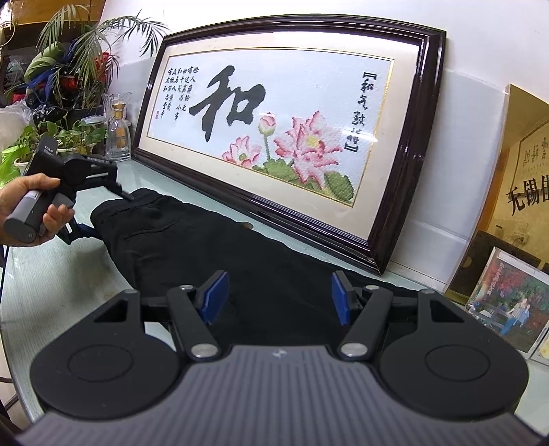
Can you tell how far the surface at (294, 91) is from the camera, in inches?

19.2 inches

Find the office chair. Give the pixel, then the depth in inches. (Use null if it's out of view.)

null

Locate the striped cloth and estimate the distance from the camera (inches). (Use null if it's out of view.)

null

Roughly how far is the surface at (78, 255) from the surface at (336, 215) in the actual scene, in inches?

18.9 inches

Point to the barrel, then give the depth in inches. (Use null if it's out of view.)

null

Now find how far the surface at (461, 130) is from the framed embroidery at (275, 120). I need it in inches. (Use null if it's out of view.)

15.0 inches

